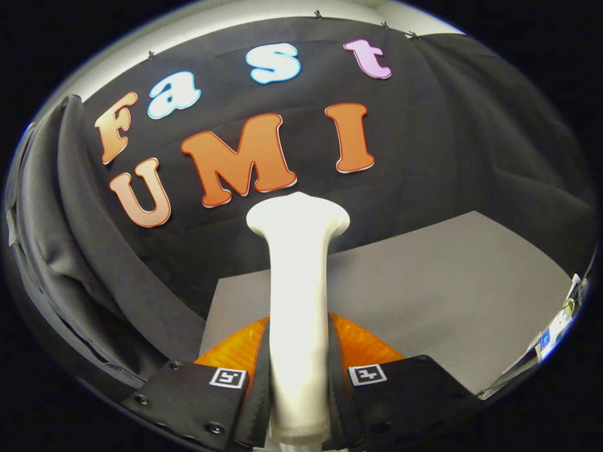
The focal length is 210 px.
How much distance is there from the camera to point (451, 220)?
0.35 m

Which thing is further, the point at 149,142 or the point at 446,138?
the point at 446,138

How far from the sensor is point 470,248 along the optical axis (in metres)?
0.25

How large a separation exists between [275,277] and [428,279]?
214 mm

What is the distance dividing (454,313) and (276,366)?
206 mm

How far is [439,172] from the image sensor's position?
2.590 ft

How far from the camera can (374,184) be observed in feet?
2.65

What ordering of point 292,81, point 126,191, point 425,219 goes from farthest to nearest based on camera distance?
1. point 425,219
2. point 126,191
3. point 292,81

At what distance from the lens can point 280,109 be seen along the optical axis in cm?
62.5

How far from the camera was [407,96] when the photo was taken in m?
0.61

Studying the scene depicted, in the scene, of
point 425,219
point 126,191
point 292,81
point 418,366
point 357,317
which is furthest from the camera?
point 425,219

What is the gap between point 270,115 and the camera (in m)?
0.63

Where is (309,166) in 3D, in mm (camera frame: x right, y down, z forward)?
(30, -260, 748)

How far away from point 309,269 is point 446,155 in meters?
1.01

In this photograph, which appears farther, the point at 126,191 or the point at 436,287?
the point at 126,191

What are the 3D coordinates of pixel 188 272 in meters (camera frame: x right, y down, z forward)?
(-0.596, 0.272, 0.939)

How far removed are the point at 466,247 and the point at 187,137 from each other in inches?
35.47

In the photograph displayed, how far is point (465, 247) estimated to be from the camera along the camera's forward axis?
0.855ft

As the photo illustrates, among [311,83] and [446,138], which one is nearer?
[311,83]

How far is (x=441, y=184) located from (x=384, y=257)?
81.9cm

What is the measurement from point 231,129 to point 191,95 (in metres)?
0.26

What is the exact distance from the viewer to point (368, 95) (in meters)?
0.62

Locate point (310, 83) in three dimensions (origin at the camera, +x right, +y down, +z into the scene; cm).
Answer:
(3.4, -61.1, 58.3)
